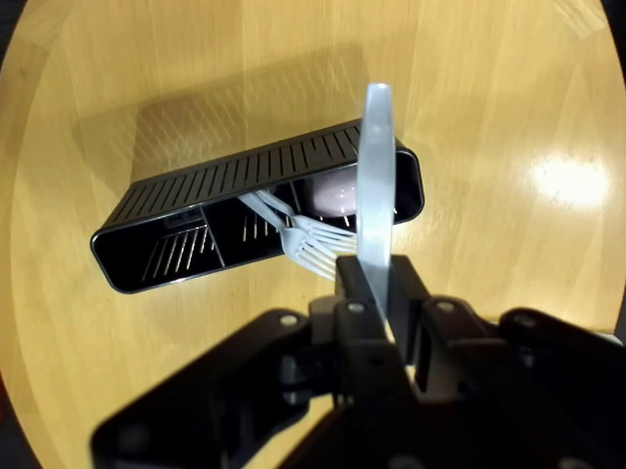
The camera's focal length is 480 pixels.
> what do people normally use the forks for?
eating food
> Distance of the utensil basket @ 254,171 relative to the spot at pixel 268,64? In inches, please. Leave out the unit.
4.1
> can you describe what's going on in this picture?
a black gripper is holding up a pale plastic knife over a light wooden table. below it there's a black slotted holder with compartments, with some white forks and a pale pinkish object in it.
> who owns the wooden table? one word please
unknown
